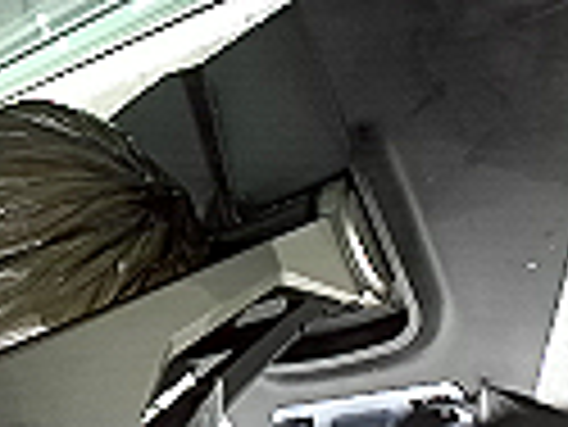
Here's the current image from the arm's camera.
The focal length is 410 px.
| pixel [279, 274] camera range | 277 millimeters |
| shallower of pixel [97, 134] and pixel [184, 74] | Pixel [97, 134] |
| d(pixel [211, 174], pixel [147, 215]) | 203 millimeters |
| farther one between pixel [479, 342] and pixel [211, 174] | Pixel [211, 174] |
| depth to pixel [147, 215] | 334 millimeters |
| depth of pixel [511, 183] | 360 millimeters |
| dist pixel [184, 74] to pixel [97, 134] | 254 millimeters |
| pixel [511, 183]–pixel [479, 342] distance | 149 millimeters |
